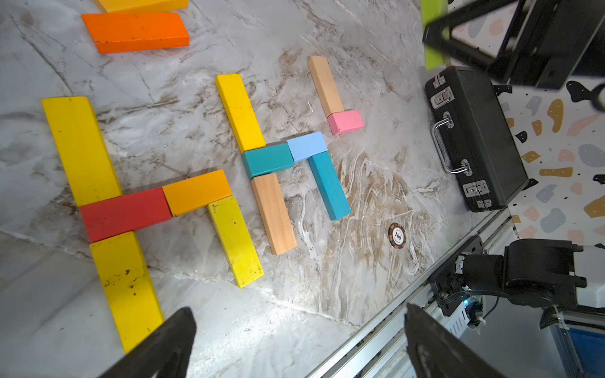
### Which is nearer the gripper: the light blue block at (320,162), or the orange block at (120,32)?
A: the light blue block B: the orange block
A

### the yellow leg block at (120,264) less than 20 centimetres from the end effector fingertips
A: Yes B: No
A

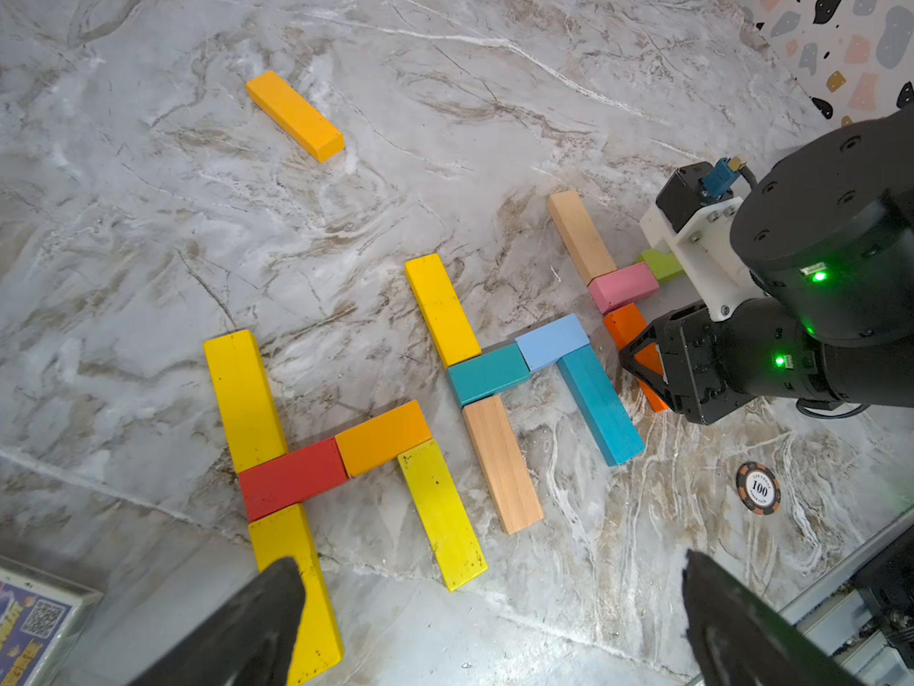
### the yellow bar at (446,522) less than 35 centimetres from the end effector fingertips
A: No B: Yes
B

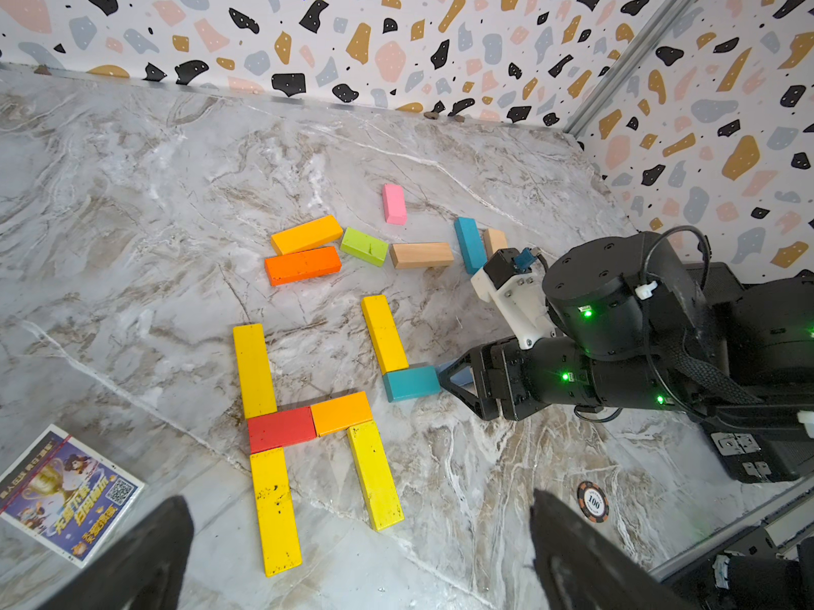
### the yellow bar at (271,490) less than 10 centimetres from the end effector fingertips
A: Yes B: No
B

